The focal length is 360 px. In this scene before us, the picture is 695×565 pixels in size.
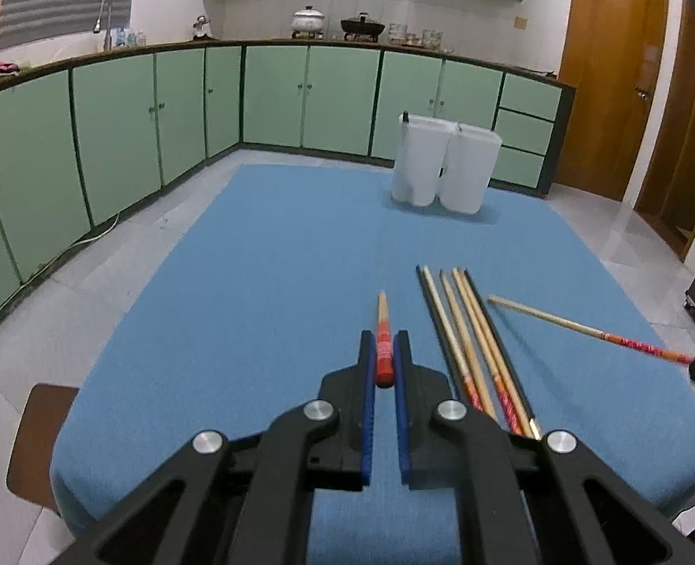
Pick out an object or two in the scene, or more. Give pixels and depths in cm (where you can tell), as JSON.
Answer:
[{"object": "blue table", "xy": [276, 281], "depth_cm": 34.7}, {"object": "brown stool", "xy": [37, 432]}, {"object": "wooden chopstick", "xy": [383, 334]}]

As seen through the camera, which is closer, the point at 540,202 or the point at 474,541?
the point at 474,541

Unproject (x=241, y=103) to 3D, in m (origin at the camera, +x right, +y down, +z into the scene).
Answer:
(-0.760, -1.214, 2.164)

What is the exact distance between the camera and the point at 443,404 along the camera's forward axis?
0.075m

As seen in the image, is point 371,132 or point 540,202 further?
point 371,132

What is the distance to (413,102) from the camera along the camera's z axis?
6.294 ft

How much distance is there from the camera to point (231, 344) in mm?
277

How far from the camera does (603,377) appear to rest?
10.18 inches

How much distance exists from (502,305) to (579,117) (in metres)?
2.693

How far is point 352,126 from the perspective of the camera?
2.105 meters

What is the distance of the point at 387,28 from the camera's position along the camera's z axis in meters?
2.067

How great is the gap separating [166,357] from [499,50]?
2725mm

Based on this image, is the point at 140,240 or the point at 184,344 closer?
the point at 184,344

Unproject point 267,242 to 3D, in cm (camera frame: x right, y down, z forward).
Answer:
(-9.3, -4.6, 40.3)

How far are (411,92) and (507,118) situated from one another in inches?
23.95

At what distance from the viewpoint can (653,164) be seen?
1948 millimetres

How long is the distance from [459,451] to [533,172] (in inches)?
91.88

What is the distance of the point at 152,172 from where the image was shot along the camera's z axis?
60.02 inches
